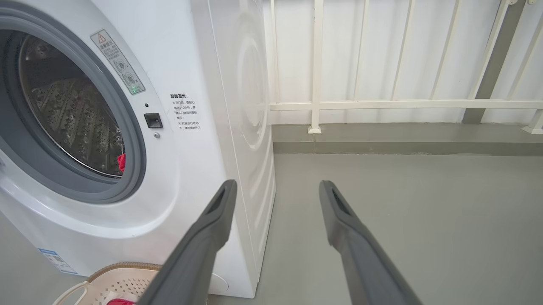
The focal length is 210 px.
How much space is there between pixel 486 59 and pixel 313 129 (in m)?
0.932

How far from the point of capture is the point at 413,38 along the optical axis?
1008 mm

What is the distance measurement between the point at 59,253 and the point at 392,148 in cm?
134.5

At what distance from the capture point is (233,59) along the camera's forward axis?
1.090 ft

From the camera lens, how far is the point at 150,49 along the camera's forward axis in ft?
0.745

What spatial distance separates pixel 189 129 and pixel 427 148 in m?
1.183

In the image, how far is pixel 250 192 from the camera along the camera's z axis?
45.1 cm

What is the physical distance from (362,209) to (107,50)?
0.803m

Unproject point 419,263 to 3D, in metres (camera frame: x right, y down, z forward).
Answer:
(0.412, 0.261, 0.564)

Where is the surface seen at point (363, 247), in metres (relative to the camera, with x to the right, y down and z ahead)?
(0.032, 0.027, 0.070)

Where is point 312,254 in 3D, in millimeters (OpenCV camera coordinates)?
(123, 254, 622)

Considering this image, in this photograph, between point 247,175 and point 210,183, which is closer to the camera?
point 210,183

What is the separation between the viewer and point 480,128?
1.089 meters

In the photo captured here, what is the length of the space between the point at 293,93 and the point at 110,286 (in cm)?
117.8

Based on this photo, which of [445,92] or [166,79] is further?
[445,92]

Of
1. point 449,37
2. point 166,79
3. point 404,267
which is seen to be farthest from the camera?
point 449,37

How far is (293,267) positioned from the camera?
1.929 feet

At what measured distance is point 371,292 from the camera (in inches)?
2.29

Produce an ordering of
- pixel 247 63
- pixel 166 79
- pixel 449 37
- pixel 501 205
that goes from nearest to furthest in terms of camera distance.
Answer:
1. pixel 166 79
2. pixel 247 63
3. pixel 501 205
4. pixel 449 37

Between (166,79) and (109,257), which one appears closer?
(166,79)

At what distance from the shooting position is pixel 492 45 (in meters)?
0.951

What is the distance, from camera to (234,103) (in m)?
0.339

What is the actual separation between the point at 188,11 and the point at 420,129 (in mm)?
1325
